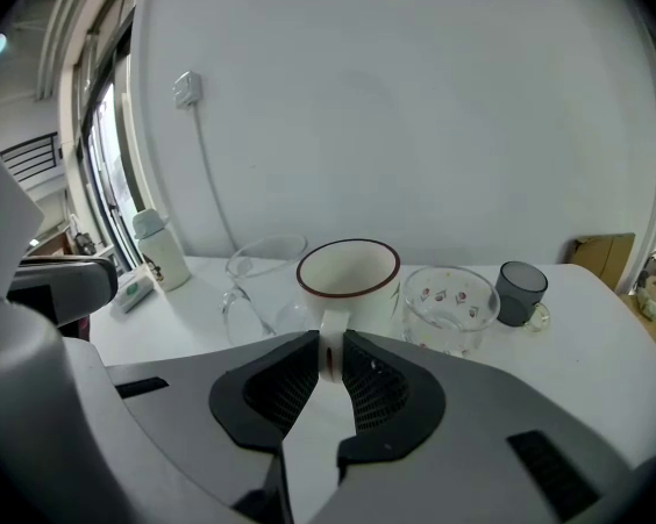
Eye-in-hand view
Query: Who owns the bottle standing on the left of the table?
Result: Can't tell from the photo.
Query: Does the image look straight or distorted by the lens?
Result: It is distorted by a wide-angle lens, with curved lines towards the edges.
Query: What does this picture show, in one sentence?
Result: A gripper holds the handle of a white mug with a dark red rim on a white table, with glass vessels and a bottle nearby and a plain wall behind.
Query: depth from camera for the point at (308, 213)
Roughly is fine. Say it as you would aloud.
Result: forty-one centimetres
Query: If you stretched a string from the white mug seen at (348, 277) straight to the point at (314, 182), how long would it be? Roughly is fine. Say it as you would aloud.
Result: twenty-nine centimetres
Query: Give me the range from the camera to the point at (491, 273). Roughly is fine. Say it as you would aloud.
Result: twenty centimetres
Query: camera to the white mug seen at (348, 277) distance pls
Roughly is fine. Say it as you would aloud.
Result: sixteen centimetres
